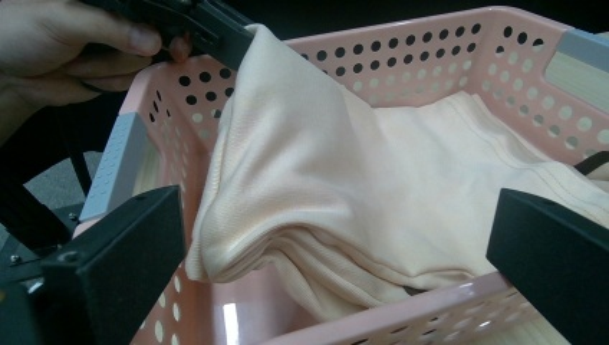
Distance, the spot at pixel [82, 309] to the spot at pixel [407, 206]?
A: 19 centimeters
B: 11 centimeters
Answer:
A: 19 centimeters
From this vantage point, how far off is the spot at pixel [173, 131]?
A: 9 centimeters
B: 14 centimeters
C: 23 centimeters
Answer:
C: 23 centimeters
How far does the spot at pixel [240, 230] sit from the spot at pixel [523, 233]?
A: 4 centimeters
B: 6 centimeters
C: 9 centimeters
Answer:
C: 9 centimeters
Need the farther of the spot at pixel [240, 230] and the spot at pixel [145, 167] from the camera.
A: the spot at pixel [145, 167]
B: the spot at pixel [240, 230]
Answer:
A: the spot at pixel [145, 167]
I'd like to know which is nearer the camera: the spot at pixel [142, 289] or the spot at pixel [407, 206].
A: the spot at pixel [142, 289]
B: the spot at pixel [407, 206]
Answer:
A: the spot at pixel [142, 289]
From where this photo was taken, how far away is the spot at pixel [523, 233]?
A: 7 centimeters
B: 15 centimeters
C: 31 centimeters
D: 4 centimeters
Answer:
A: 7 centimeters
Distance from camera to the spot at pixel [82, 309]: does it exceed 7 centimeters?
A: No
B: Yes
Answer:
A: No
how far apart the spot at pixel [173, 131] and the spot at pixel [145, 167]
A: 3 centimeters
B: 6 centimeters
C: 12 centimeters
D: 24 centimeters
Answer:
B: 6 centimeters
